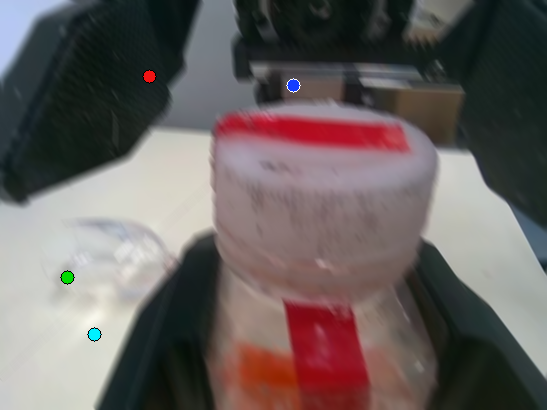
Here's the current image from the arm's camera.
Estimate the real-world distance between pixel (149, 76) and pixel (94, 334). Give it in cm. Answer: approximately 25.7 centimeters
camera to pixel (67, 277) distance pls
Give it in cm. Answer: approximately 28.0 centimeters
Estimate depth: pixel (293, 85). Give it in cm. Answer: approximately 10.8 centimeters
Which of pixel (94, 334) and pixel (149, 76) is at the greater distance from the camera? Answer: pixel (94, 334)
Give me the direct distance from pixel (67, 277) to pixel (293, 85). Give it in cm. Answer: approximately 26.7 centimeters
